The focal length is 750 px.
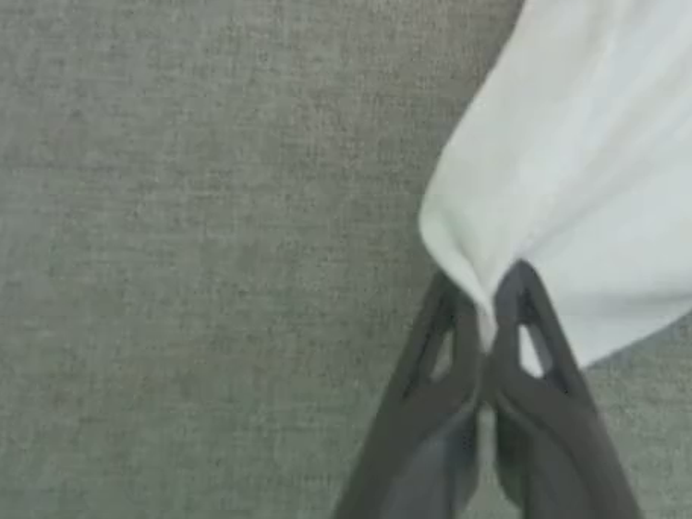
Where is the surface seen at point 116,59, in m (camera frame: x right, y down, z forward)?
(-0.048, -0.042, 0.163)

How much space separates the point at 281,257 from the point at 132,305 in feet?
0.095

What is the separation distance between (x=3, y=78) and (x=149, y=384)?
71mm

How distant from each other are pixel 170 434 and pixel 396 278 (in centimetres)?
5.1

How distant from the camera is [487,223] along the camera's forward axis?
101mm

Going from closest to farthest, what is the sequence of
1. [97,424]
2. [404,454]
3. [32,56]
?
[404,454], [97,424], [32,56]

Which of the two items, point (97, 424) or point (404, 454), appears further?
point (97, 424)

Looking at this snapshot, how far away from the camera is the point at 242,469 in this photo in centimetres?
14.1

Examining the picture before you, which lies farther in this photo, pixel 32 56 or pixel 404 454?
pixel 32 56

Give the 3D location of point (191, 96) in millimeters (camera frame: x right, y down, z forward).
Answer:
(-32, -35, 161)

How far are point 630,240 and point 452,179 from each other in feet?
0.121

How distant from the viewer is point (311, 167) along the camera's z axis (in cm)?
15.6

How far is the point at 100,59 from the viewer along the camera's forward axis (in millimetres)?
163

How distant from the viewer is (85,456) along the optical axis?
0.465ft

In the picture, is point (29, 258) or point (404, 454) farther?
point (29, 258)

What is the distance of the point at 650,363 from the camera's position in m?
0.147

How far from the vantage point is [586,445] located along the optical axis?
7.1 cm

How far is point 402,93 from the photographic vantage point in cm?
16.1

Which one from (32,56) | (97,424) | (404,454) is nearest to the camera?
(404,454)

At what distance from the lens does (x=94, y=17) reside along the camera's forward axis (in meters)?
0.166

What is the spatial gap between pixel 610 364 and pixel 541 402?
0.253 feet

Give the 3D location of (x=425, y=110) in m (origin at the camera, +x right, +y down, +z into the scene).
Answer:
(0.017, -0.033, 0.160)

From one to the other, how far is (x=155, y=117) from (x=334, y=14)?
45mm
